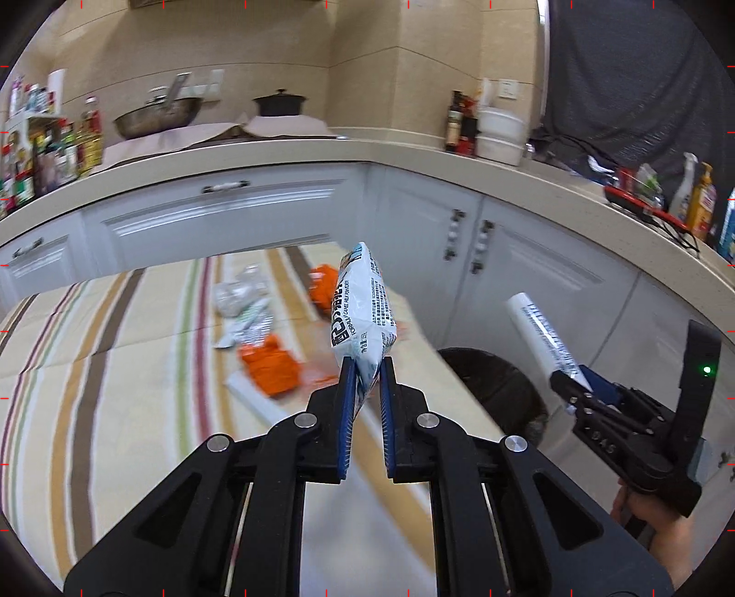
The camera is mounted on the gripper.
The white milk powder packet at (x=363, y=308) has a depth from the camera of 5.4in.
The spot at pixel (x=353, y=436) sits 7.8in from the camera.
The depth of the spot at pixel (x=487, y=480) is 2.5in.
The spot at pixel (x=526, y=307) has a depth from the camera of 9.7in.
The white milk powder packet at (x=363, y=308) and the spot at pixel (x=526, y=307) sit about 7.6in from each other.
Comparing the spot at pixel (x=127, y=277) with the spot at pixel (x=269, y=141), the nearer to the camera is the spot at pixel (x=127, y=277).
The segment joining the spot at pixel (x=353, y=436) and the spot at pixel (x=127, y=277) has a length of 17.9in.
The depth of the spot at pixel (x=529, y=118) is 31.3in.
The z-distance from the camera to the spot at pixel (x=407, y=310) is 14.1in.
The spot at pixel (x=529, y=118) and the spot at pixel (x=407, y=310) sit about 39.5in from each other.
